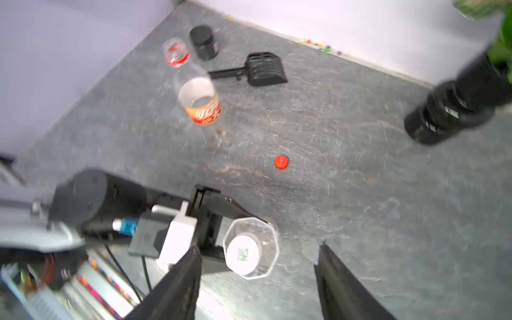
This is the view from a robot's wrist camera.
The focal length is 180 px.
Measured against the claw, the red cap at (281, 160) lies right.
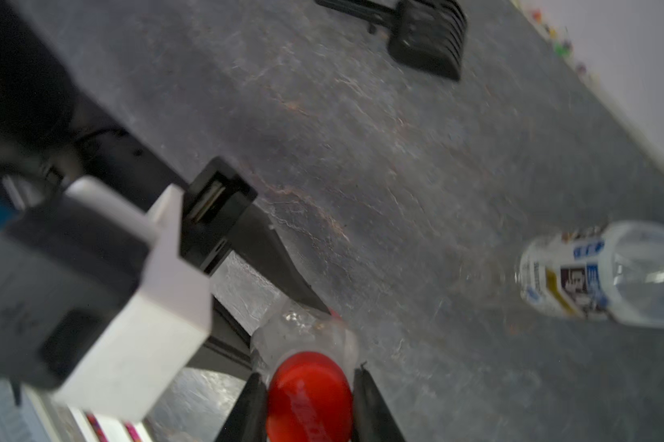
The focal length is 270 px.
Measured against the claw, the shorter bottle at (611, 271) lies right.
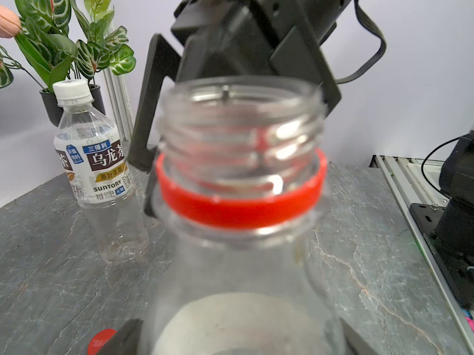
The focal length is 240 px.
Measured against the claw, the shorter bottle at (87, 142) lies left.
